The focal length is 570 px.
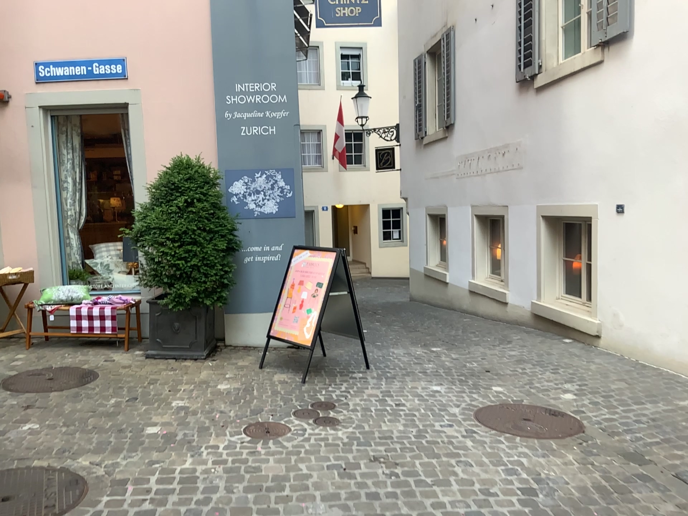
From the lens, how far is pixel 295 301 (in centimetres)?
498

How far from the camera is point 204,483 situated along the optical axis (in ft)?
9.39

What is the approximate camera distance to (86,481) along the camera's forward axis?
287 cm

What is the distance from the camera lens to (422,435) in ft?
11.8

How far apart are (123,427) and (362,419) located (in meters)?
1.53

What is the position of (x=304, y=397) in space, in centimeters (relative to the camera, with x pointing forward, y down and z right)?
(428, 104, -26)

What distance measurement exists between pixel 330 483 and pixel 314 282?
2.18 m

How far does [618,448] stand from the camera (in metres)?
3.41

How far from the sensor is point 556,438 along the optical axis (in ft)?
11.8

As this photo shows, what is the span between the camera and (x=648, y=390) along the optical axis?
14.4ft

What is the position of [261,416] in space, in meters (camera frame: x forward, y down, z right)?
(3.87, 1.07, -0.52)

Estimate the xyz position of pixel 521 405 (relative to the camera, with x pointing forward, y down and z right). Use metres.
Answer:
(4.21, 1.08, 1.34)

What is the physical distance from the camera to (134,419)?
147 inches

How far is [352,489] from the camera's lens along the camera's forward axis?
9.32ft
